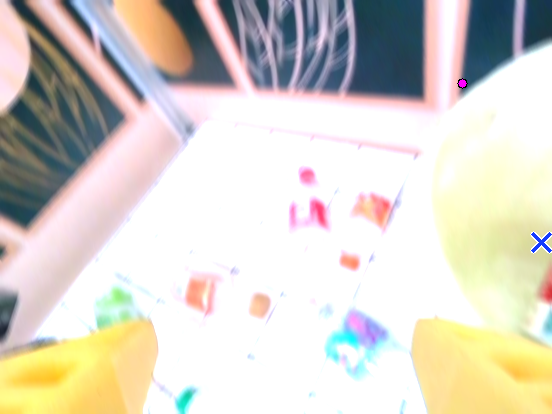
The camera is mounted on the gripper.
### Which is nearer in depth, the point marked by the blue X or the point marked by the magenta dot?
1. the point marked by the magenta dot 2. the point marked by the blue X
2. the point marked by the blue X

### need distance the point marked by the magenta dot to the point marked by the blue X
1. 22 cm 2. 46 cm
1. 22 cm

